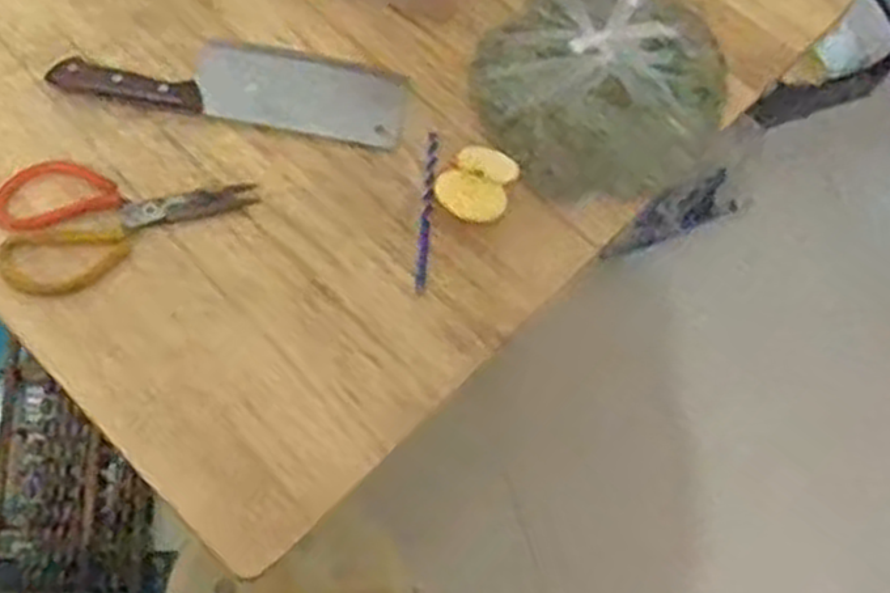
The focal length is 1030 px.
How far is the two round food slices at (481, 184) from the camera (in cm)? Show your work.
Endpoints: (490, 147), (460, 221)
Real size ≈ 6.2 cm
Size in pixels = √((490 − 460)² + (221 − 147)²) = 80 px
Depth = focal length × real size / size in pixels = 1030 × 6.2 / 80 = 79.8 cm
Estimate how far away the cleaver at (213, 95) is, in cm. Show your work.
Endpoints: (58, 62), (403, 125)
Real size ≈ 29.6 cm
Size in pixels = √((403 − 58)² + (125 − 62)²) = 351 px
Depth = focal length × real size / size in pixels = 1030 × 29.6 / 351 = 86.9 cm
